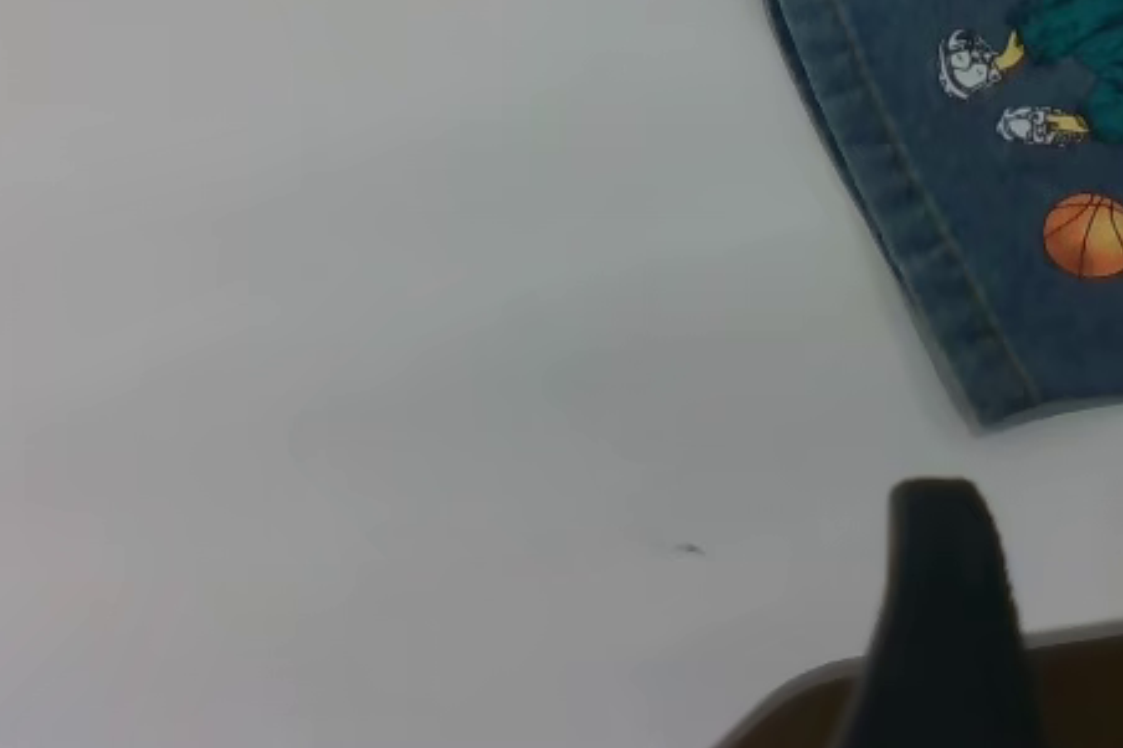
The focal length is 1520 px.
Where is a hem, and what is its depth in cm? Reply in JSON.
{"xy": [811, 23], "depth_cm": 44.7}
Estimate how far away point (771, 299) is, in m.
0.410
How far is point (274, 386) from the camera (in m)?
0.407
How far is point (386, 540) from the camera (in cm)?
38.4
